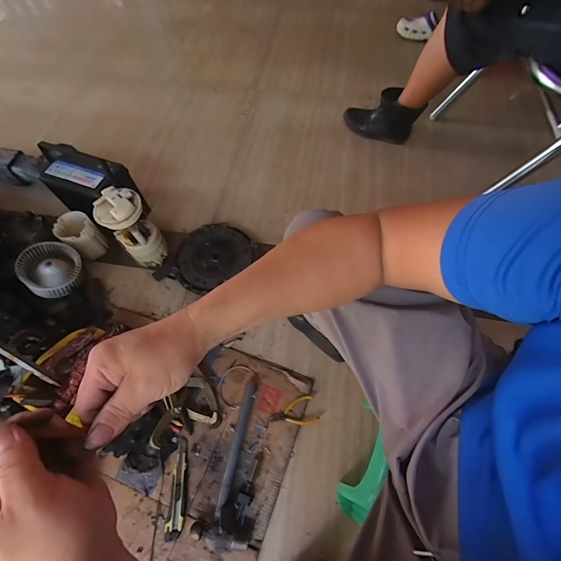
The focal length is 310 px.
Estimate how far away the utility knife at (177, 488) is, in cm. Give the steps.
Edge pixels: (186, 438), (168, 541)
True span parallel to the image plane: about 23.1 cm
Apparent span = sqrt((186 - 168)^2 + (541 - 438)^2) = 105 px
Distance = focal length * true span / apparent span = 310 * 23.1 / 105 = 68.2 cm
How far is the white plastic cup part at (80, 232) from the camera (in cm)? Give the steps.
Edge pixels: (58, 217), (106, 252)
True span parallel to the image plane: about 18.1 cm
Apparent span = sqrt((106 - 58)^2 + (252 - 217)^2) = 59 px
Distance = focal length * true span / apparent span = 310 * 18.1 / 59 = 95.1 cm
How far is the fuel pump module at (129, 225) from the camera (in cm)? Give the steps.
Edge pixels: (101, 191), (166, 256)
True span parallel to the image plane: about 26.3 cm
Apparent span = sqrt((166 - 101)^2 + (256 - 191)^2) = 92 px
Distance = focal length * true span / apparent span = 310 * 26.3 / 92 = 88.6 cm
